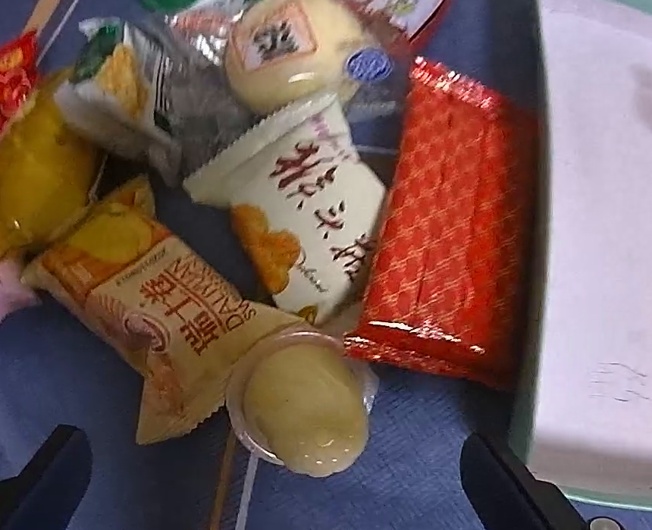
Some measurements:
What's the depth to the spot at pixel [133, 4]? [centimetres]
around 24.6 centimetres
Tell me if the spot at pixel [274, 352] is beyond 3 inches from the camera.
yes
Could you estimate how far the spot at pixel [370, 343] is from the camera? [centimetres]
around 14.1 centimetres
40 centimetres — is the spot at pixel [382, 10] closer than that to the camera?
yes
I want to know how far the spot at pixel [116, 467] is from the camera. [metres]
around 0.154 metres
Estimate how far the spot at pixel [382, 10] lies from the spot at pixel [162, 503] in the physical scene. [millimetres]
around 220 millimetres
